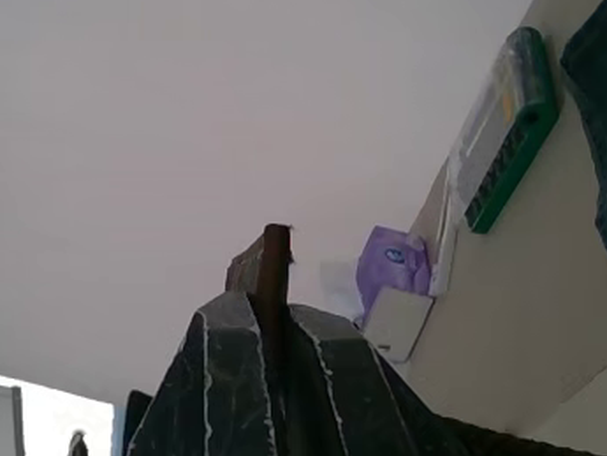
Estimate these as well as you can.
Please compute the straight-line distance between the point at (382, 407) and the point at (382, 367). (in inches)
0.3
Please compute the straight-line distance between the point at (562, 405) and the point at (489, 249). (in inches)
8.7
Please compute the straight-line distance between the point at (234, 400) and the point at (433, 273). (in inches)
26.5
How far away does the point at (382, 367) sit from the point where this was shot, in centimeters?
7.6
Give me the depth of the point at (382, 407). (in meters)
0.068
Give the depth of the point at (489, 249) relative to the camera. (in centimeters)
61.3
